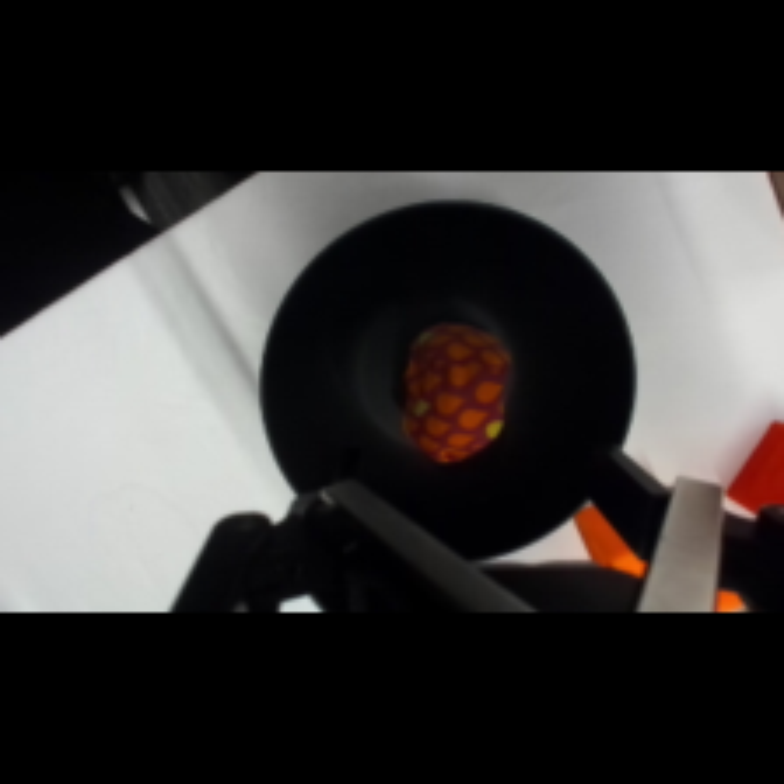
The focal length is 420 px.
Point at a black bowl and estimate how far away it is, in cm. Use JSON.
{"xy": [337, 348], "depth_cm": 24.6}
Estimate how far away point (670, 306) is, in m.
0.243
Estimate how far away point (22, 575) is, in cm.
29.9
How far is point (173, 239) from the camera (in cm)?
24.8
